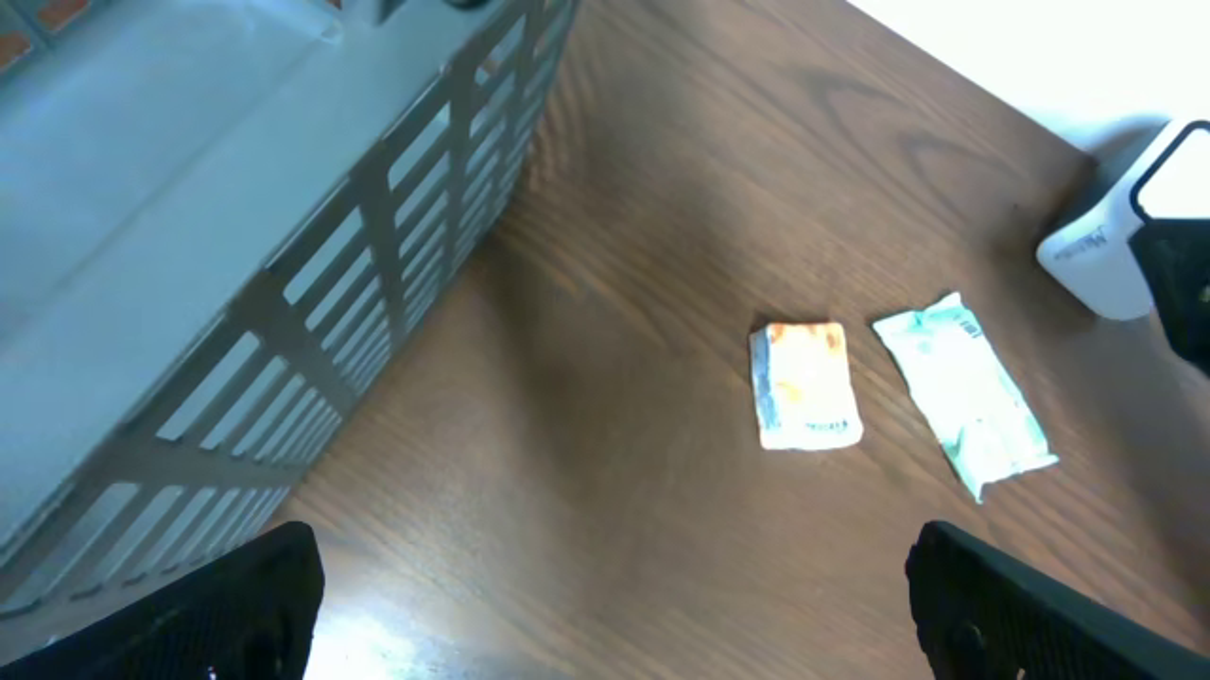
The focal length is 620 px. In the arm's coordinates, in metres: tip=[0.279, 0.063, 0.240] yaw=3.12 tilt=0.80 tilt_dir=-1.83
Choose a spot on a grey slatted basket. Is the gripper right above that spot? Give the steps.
Grey slatted basket: pixel (174, 492)
Where the gripper would land: (495, 546)
Gap right in the image ≈ -0.093 m
Gap up in the image ≈ 0.013 m
Image right, in the arm's axes = (cos(yaw), sin(yaw)) = (cos(3.12), sin(3.12)) = (-1.000, 0.022)
Image up, in the arm's axes = (-sin(yaw), cos(yaw)) = (-0.022, -1.000)
Move = gap right * image right + gap up * image up = -0.093 * (-1.000, 0.022) + 0.013 * (-0.022, -1.000) = (0.093, -0.015) m
Target = tip + move = (0.279, 0.063) + (0.093, -0.015) = (0.372, 0.048) m
Length of the move = sqrt(0.093^2 + (-0.015)^2) = 0.094 m
Lined up (within 0.02 m)? 0.094 >= 0.02, so no
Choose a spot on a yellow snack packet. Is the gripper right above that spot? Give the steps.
Yellow snack packet: pixel (808, 416)
Where the gripper would land: (495, 546)
Gap right in the image ≈ 0.175 m
Gap up in the image ≈ 0.075 m
Image right, in the arm's axes = (cos(yaw), sin(yaw)) = (cos(3.12), sin(3.12)) = (-1.000, 0.022)
Image up, in the arm's axes = (-sin(yaw), cos(yaw)) = (-0.022, -1.000)
Move = gap right * image right + gap up * image up = 0.175 * (-1.000, 0.022) + 0.075 * (-0.022, -1.000) = (-0.177, -0.071) m
Target = tip + move = (0.279, 0.063) + (-0.177, -0.071) = (0.102, -0.008) m
Length of the move = sqrt((-0.177)^2 + (-0.071)^2) = 0.191 m
Lined up (within 0.02 m)? 0.191 >= 0.02, so no
